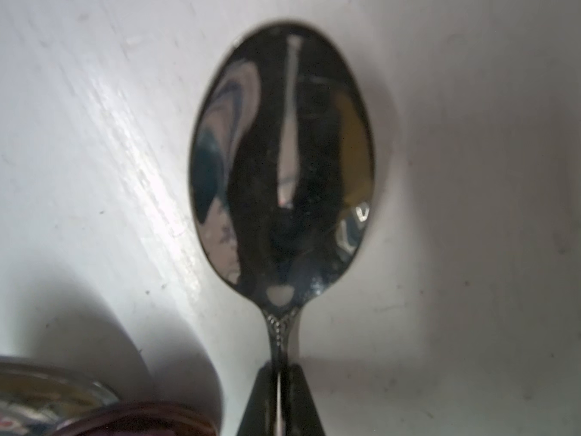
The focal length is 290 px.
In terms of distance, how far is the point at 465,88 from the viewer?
0.213 ft

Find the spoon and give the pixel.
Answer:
(282,168)

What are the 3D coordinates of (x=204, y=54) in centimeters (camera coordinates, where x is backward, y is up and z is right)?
(-6.1, 3.3, -1.9)

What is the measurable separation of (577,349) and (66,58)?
0.146m

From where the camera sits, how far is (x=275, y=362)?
80 mm

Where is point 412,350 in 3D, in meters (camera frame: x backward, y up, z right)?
(-0.082, -0.034, 0.033)

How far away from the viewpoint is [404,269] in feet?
0.248

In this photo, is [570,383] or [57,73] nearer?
[57,73]

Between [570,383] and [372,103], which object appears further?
[570,383]

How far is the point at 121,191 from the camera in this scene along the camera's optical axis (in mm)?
67

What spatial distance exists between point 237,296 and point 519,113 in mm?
76

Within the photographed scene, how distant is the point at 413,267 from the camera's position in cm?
7.6

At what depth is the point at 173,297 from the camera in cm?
7.4

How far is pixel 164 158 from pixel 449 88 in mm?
65

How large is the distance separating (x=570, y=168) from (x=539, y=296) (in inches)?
1.23

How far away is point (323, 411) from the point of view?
86mm

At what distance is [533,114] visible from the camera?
0.067 m
